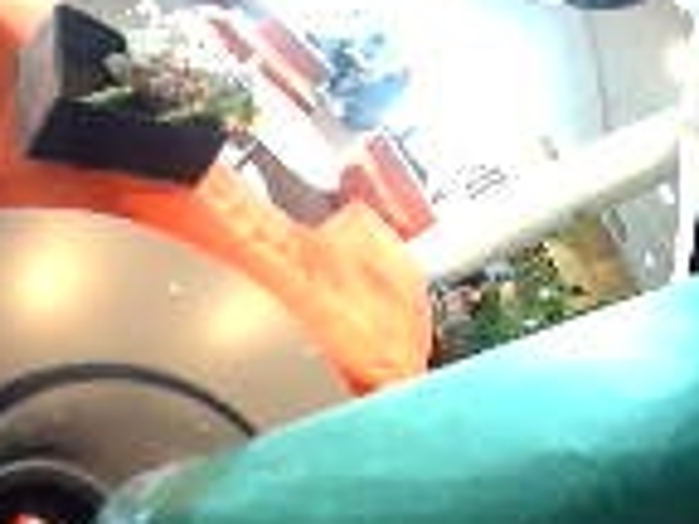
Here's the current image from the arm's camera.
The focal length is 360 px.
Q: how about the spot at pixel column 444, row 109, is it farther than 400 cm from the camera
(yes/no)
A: yes
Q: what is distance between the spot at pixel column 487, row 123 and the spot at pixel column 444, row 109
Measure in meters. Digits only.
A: 0.709
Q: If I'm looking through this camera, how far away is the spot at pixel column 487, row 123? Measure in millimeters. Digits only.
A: 5806
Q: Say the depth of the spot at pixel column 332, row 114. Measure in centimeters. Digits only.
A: 604.0
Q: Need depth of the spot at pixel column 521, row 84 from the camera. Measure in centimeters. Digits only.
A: 547.0
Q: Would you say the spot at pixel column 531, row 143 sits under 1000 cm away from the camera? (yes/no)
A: yes
